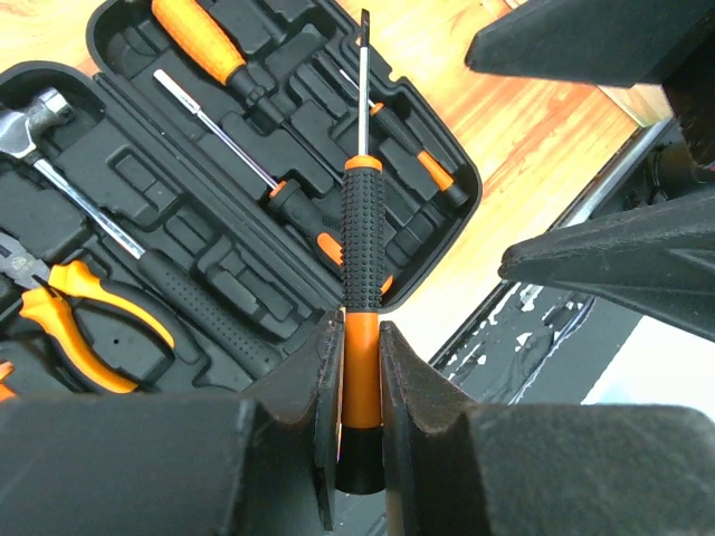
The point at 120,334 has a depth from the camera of 250 mm.
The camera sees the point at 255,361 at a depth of 271 mm.
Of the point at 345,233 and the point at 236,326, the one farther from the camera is the point at 236,326.
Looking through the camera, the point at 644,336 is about 402 mm away.
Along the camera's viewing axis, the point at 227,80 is 276 mm out.
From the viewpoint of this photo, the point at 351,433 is 114 mm away.
